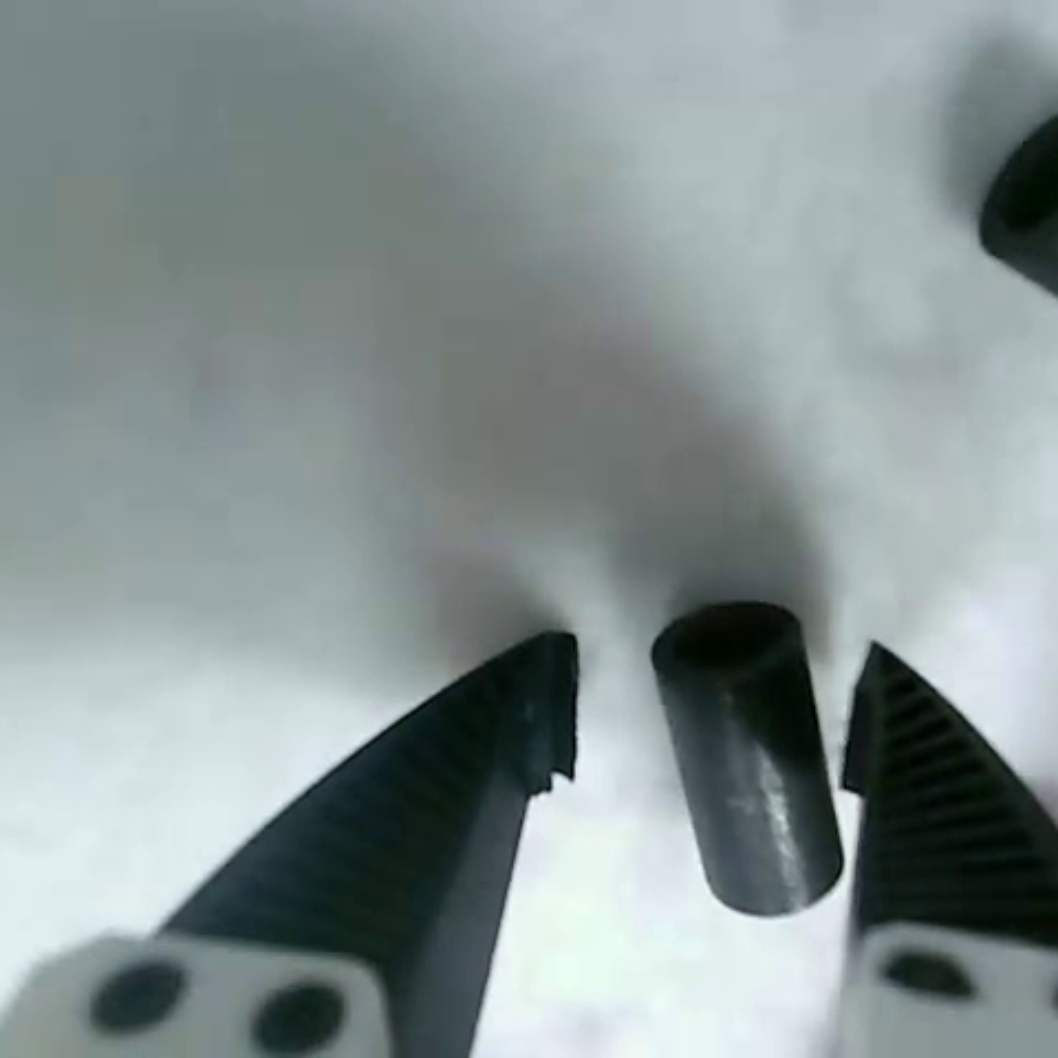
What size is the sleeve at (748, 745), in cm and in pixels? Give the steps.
True span ~ 3.7 cm
Endpoints: (718, 605), (784, 913)
Span in pixels = sqrt((784 - 718)**2 + (913 - 605)**2) = 315 px
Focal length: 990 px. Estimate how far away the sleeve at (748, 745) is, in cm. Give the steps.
Distance = focal length * true span / span in pixels = 990 * 3.7 / 315 = 11.6 cm
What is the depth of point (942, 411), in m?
0.122
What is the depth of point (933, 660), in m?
0.131
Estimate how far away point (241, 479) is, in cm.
10.2
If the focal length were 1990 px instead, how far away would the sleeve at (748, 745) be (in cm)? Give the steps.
Distance = focal length * true span / span in pixels = 1990 * 3.7 / 315 = 23.4 cm
